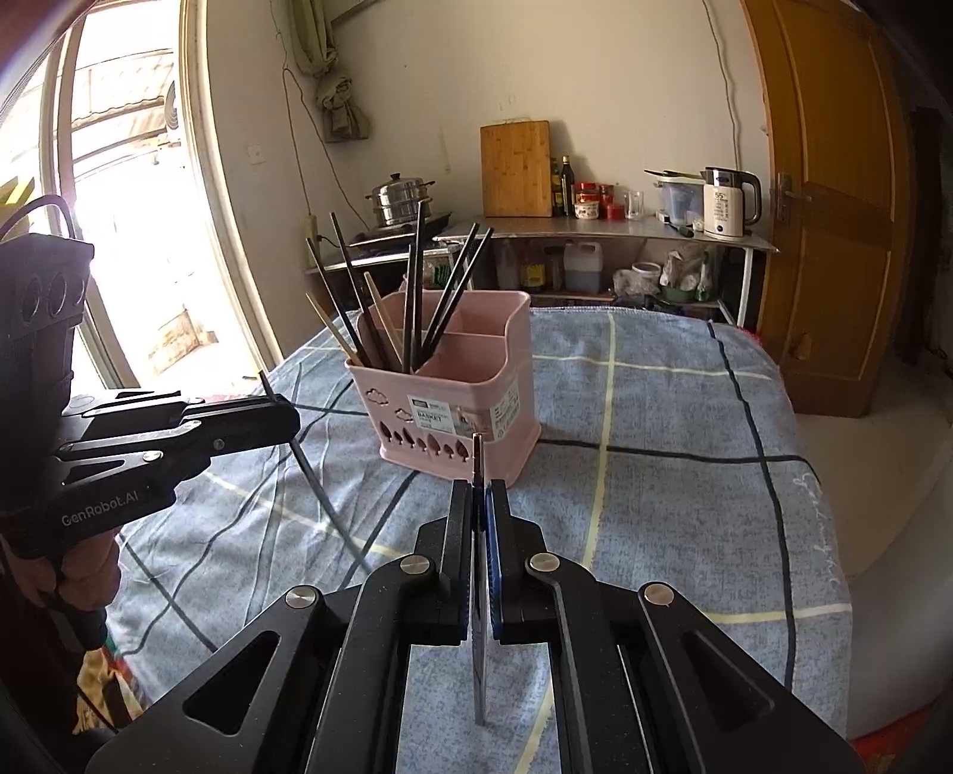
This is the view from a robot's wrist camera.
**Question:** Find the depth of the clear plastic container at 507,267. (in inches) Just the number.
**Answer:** 59.1

